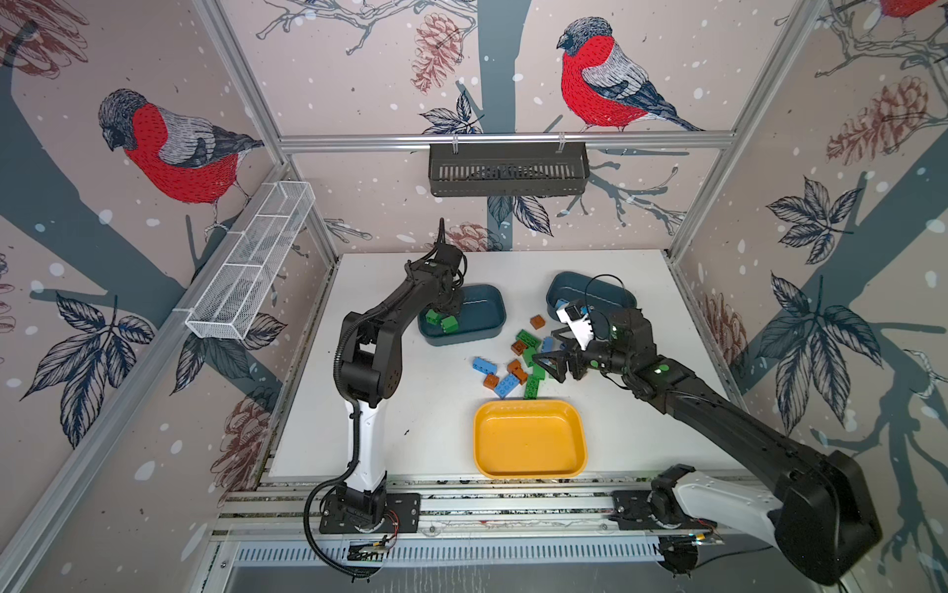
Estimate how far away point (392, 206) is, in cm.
115.2
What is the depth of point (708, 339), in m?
1.084
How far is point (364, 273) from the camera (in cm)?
122.5
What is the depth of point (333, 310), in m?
1.109
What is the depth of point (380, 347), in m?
0.556
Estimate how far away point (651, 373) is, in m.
0.598
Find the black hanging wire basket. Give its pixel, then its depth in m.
(461, 169), 1.101 m
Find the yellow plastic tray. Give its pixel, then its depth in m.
(514, 439), 0.845 m
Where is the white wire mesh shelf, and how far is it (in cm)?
(260, 245), 84.1 cm
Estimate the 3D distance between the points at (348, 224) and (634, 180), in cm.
92.7
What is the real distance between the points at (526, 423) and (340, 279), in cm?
76.9
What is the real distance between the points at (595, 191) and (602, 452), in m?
0.729
